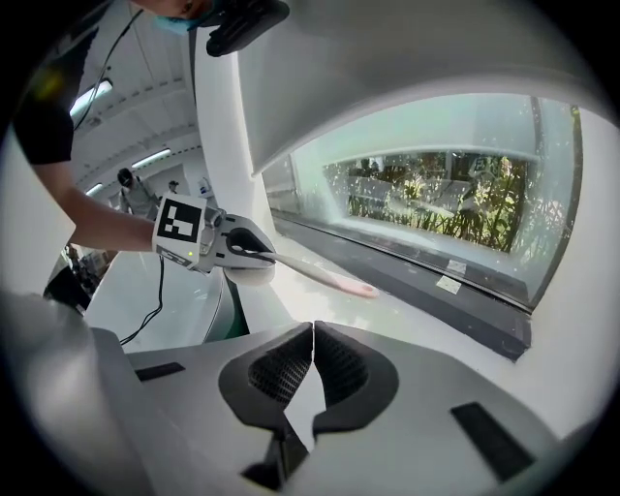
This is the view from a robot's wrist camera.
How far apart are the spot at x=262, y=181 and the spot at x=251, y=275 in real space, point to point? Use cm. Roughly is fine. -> 48cm
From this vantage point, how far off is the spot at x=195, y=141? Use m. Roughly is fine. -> 3.08m
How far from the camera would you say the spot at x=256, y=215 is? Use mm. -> 618mm
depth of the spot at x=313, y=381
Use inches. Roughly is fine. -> 7in
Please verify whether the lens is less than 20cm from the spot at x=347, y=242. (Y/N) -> N
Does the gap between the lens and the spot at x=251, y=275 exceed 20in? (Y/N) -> N
